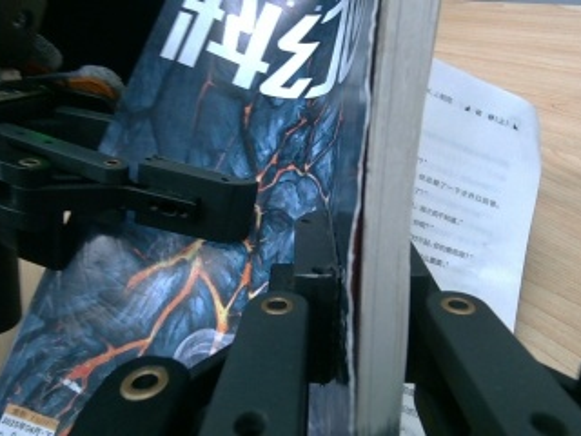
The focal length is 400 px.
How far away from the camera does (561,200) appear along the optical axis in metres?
0.212

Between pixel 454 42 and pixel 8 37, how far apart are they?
393mm

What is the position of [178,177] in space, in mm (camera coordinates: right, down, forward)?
(-36, -13, 128)

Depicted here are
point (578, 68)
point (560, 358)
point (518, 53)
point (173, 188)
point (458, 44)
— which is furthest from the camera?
point (458, 44)

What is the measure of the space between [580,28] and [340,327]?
0.428m

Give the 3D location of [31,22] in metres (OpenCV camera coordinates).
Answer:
(-0.097, -0.074, 0.153)

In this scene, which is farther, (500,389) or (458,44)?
(458,44)

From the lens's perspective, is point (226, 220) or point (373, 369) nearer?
point (373, 369)

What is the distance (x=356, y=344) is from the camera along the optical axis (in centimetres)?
6.3

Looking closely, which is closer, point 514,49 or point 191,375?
point 191,375

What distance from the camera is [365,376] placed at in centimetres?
6.2

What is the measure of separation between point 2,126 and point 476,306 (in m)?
0.154

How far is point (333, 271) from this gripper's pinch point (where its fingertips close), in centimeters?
3.5

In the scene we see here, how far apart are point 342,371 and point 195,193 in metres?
0.081

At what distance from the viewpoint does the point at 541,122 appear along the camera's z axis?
26.7cm

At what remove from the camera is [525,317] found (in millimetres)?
171

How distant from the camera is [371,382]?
6.2 centimetres

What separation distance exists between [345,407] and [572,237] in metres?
0.186

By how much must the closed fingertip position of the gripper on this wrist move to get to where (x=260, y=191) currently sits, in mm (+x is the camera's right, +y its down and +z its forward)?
(-26, -17, 50)

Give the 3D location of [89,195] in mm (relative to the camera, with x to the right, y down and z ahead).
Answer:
(-66, -7, 132)

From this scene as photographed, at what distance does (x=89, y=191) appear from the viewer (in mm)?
132

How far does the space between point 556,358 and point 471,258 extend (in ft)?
0.171

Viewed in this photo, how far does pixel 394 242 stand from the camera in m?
0.060

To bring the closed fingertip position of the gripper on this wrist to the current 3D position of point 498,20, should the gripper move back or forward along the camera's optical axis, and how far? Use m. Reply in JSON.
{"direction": "forward", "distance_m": 0.299}

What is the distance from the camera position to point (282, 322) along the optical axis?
66mm

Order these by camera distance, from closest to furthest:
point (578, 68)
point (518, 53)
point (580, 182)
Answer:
point (580, 182), point (578, 68), point (518, 53)

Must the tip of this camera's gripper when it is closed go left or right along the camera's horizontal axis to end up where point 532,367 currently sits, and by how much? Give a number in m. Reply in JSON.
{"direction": "right", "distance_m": 0.019}
